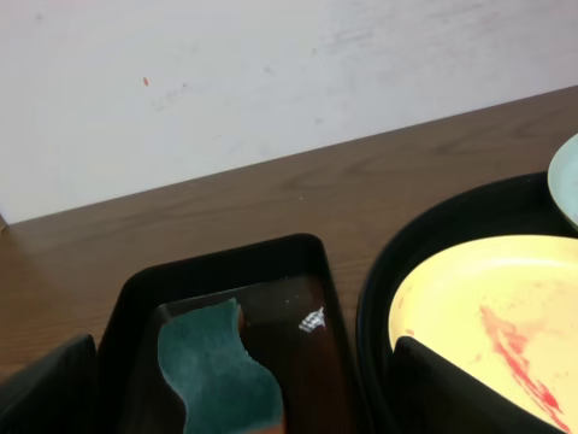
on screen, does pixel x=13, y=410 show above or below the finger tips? In the picture, pixel x=13, y=410 is below the finger tips.
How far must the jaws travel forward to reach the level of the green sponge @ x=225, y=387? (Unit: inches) 4.4 inches from the fingertips.
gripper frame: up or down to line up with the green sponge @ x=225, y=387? In the gripper's own frame, the vertical direction toward the green sponge @ x=225, y=387 is down.
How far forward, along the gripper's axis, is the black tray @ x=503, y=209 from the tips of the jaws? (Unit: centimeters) Around 25.2 centimeters forward.
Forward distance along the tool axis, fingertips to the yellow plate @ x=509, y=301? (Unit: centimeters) The yellow plate @ x=509, y=301 is 15.0 centimeters ahead.
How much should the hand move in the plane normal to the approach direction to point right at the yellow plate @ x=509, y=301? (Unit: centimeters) It's 18.9 centimeters to the right and 10.2 centimeters down in the gripper's frame.
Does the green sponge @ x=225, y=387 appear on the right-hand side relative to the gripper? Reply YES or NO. NO
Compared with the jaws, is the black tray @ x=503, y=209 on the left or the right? right
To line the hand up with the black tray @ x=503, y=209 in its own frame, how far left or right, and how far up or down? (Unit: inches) To center the black tray @ x=503, y=209 on the tool axis, the gripper moves 9.4 inches to the right and 3.0 inches down.
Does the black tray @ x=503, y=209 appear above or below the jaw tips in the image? The black tray @ x=503, y=209 appears above the jaw tips in the image.
